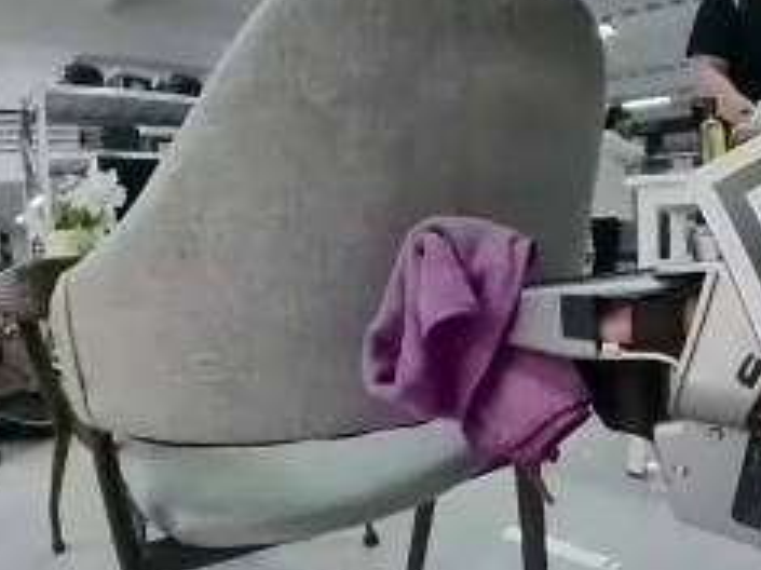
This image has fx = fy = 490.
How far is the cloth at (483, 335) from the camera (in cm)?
22.8
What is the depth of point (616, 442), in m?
1.474
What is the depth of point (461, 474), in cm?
48.6
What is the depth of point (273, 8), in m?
0.207
